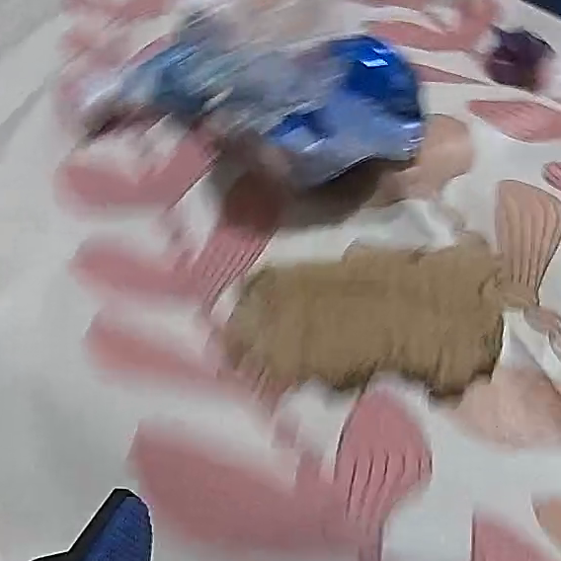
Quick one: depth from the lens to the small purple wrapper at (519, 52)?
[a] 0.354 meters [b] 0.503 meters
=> a
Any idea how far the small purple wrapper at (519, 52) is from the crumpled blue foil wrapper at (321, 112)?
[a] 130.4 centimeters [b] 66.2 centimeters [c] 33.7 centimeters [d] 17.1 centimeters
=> d
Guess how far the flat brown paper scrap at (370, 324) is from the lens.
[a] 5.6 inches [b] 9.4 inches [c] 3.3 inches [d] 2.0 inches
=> b
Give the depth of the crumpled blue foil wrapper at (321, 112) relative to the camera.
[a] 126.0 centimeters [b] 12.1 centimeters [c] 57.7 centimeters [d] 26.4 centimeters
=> d
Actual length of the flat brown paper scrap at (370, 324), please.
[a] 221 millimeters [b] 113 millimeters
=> b
